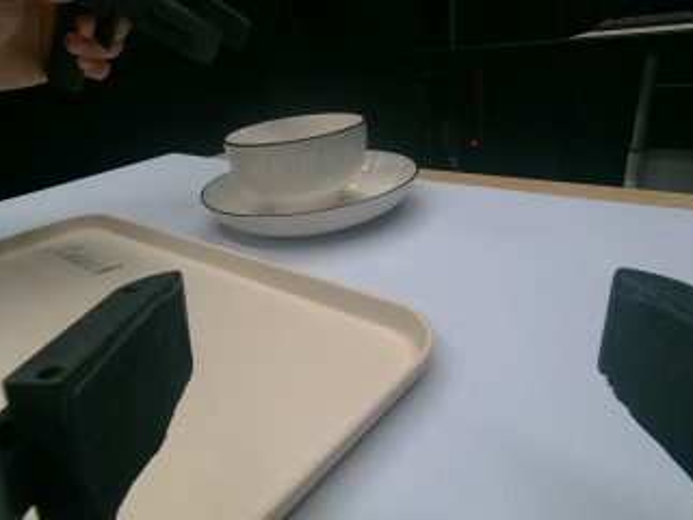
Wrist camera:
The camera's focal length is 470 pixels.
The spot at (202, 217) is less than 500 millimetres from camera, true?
yes
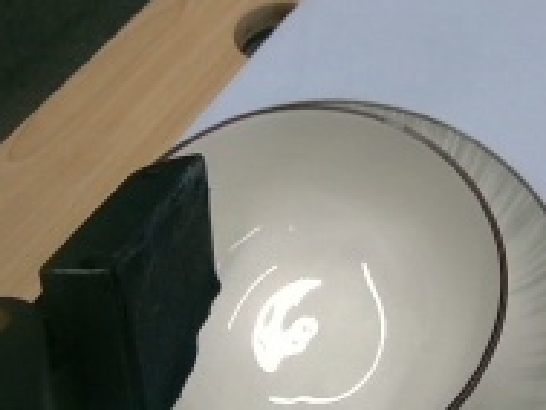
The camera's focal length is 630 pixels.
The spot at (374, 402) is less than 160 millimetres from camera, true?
no
